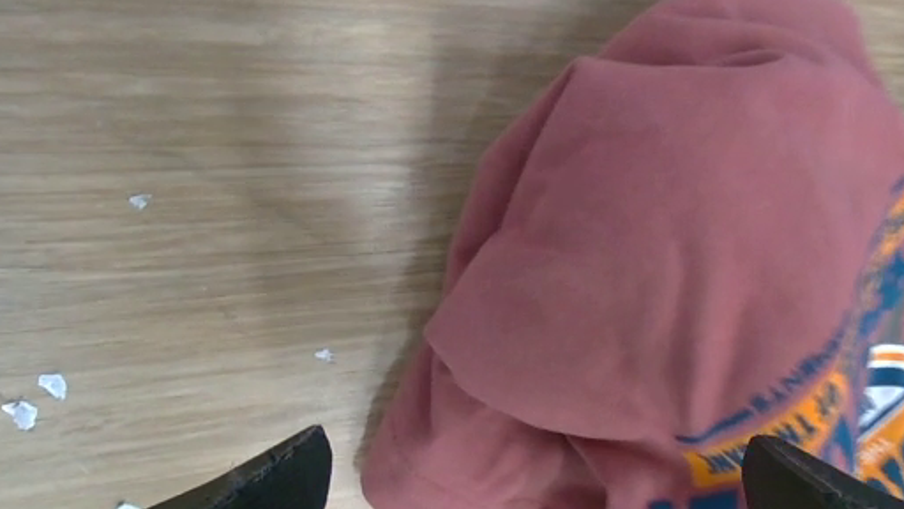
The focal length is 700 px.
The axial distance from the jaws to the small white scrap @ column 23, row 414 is 0.019 m.
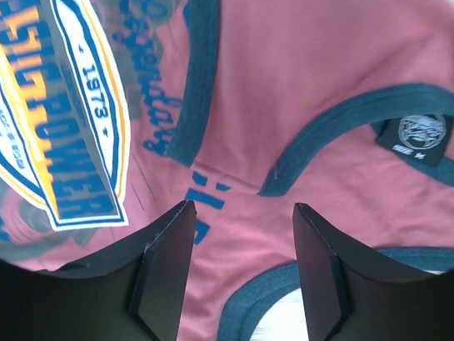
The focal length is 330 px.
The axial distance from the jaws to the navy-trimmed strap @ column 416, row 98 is 0.062 m.
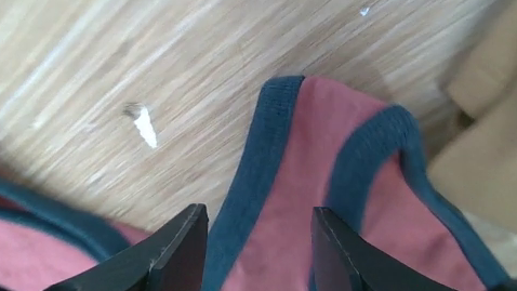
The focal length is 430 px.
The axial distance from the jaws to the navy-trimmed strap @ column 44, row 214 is 0.047 m.
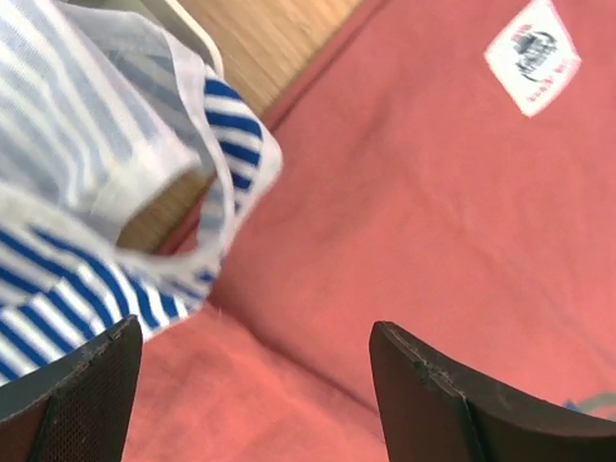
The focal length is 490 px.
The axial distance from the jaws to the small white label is 0.156 m.
